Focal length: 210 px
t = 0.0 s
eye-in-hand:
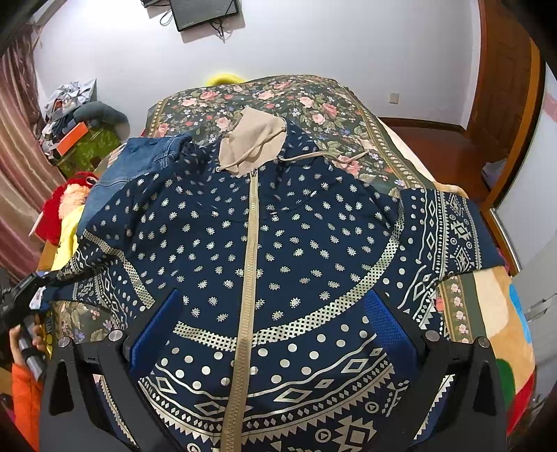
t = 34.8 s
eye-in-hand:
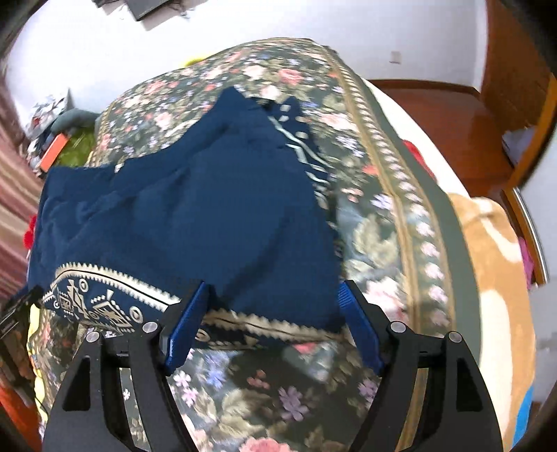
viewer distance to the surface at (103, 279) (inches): 4.8
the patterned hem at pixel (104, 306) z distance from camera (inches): 4.8
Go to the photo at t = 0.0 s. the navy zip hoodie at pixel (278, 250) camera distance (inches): 10.0
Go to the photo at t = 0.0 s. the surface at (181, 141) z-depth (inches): 13.1
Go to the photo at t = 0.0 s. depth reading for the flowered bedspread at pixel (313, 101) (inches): 19.9
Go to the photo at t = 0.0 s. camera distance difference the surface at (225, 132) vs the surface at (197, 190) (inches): 10.3
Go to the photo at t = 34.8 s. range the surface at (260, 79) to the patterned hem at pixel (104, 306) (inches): 16.3
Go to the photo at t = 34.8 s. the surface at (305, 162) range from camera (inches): 6.5
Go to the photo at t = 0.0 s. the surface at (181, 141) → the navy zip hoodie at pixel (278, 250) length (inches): 10.2
